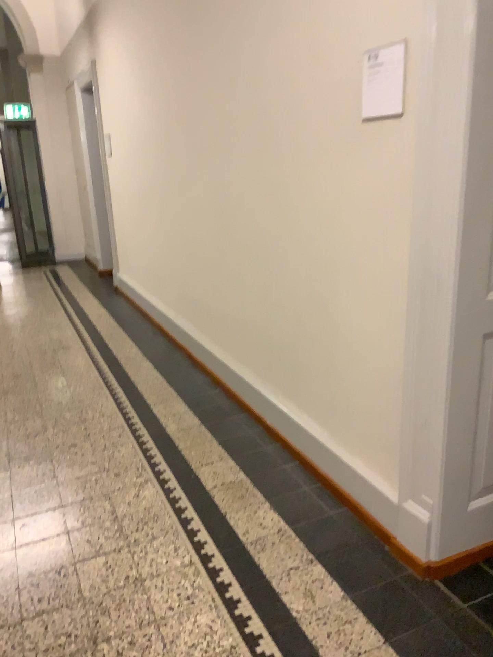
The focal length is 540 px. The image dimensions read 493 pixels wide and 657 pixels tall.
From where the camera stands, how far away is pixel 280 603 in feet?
5.84

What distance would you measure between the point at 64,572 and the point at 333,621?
0.98m

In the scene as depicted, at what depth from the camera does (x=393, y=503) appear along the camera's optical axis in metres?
2.00

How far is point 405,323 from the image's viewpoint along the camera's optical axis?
5.74 ft

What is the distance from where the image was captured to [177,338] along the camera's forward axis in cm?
447

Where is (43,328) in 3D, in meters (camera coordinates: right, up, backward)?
(-1.75, -0.06, -4.72)

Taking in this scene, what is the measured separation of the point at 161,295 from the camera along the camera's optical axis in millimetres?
4832

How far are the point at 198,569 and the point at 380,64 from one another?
185cm

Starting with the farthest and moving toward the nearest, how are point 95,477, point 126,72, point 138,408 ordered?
point 126,72 → point 138,408 → point 95,477

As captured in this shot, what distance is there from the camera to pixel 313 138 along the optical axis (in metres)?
2.21

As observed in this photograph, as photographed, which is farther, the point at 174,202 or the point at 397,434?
the point at 174,202

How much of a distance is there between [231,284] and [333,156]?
4.31 ft

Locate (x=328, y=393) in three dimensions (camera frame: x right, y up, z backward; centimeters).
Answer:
(36, -31, -238)

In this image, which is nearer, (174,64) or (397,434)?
(397,434)

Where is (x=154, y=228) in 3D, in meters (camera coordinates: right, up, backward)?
(-0.79, 0.80, -4.69)

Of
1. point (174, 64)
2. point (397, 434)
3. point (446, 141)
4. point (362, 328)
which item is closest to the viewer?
point (446, 141)

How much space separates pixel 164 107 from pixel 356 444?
2908 millimetres

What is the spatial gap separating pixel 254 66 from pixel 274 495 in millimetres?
1994

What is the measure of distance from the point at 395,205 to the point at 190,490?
1.51 meters

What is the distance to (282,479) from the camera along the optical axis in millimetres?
2506

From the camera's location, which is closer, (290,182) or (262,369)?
(290,182)

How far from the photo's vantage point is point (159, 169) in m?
4.38

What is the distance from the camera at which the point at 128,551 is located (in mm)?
2076
